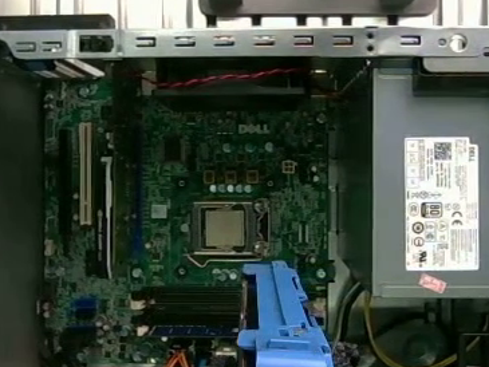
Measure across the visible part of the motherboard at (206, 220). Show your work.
Real span ≈ 24.1 cm
Edge pixels: (46, 220), (328, 220)
Span in the image = 328 − 46 = 282 px
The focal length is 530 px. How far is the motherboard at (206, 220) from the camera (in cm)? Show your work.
Distance from the camera = focal length × real span ÷ span in the image = 530 × 24.1 ÷ 282 = 45.3 cm
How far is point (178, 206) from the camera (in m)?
0.450
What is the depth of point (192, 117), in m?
0.449
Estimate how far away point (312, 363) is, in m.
0.128
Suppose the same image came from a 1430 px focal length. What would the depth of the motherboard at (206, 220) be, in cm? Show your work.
Distance from the camera = focal length × real span ÷ span in the image = 1430 × 24.1 ÷ 282 = 122.2 cm
